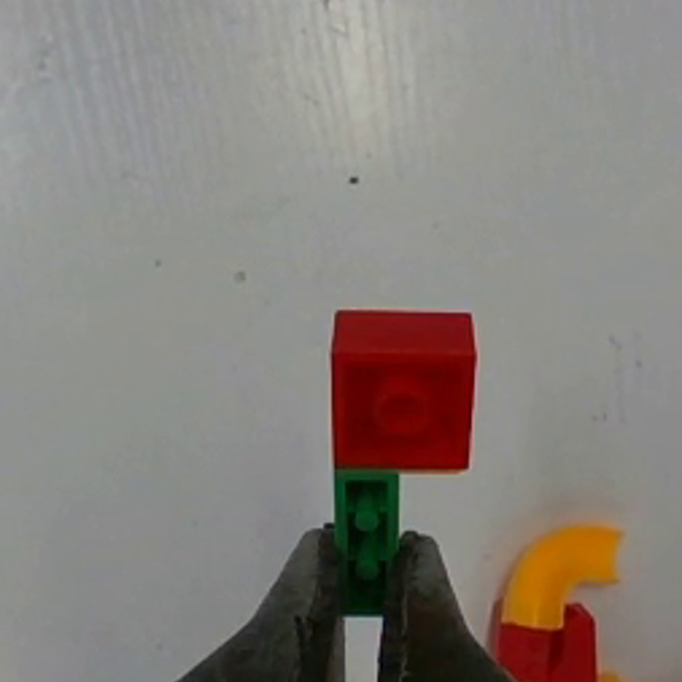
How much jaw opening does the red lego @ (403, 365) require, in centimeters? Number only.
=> 1.6
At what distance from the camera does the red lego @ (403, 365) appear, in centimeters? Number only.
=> 11.6
